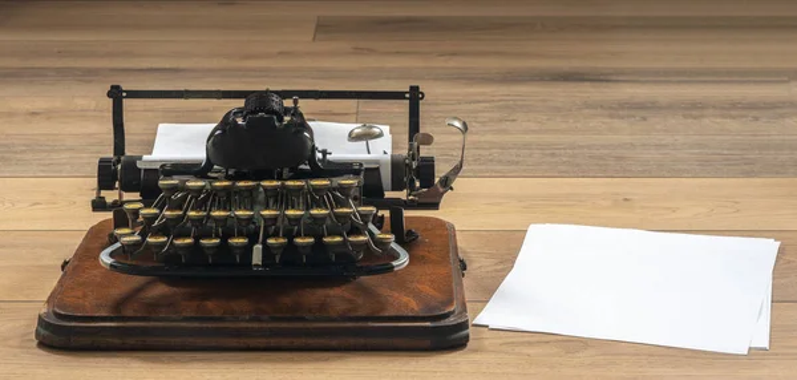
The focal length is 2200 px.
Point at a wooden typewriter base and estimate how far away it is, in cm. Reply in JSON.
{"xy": [263, 304], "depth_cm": 177.3}
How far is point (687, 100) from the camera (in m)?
2.461
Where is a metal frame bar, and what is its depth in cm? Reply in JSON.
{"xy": [288, 93], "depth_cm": 185.5}
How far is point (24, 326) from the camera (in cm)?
181.4
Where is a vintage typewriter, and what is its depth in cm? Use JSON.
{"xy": [267, 191], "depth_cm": 176.8}
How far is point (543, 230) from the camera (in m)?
2.016
